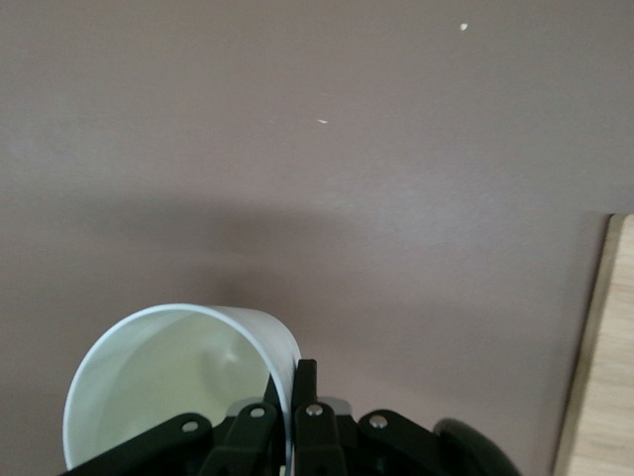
Ranking the cup at (169, 381) and the spot at pixel (429, 325) by distance from the camera, which comes out farther?
the spot at pixel (429, 325)
Looking at this photo, is the spot at pixel (51, 345) farther from the camera than the spot at pixel (179, 405)?
yes
Checking: how far is the spot at pixel (179, 405) from the cup at (169, 381)?
around 0.013 m
The spot at pixel (494, 432) — depth?
around 0.300 m
Please determine how far apart the spot at pixel (429, 325) and the spot at pixel (51, 345) are.
around 0.305 m
Need depth of the spot at pixel (145, 63) from the camera.
around 0.295 m
distance from camera to the spot at pixel (394, 142)?
around 0.292 m
Check whether the distance from the camera to the spot at pixel (250, 332) is below 0.3 m.
yes
